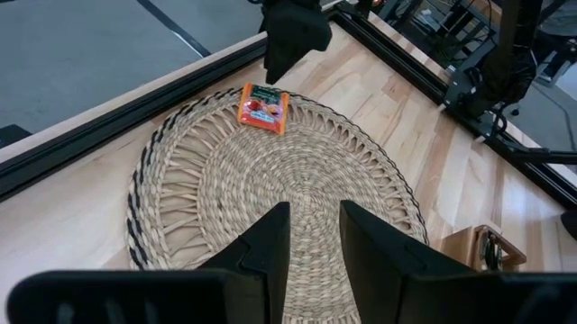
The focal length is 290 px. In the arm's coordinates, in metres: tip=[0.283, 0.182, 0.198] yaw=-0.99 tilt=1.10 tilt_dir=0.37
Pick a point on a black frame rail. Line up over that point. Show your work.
Black frame rail: at (108, 118)
Spot straight below the gripper: below the image
Error right in the image ~ -0.145 m
Error up in the image ~ 0.176 m
Image right, in the arm's axes = (cos(yaw), sin(yaw)) = (cos(-0.99), sin(-0.99)) = (0.549, -0.836)
Image up, in the arm's axes = (-sin(yaw), cos(yaw)) = (0.836, 0.549)
Move = error right * image right + error up * image up = -0.145 * (0.549, -0.836) + 0.176 * (0.836, 0.549) = (0.068, 0.218) m
Goal = tip + move = (0.283, 0.182) + (0.068, 0.218) = (0.351, 0.400) m
Distance to move = sqrt(0.068**2 + 0.218**2) = 0.228 m
Already lined up (within 0.02 m)? 0.228 >= 0.02, so no
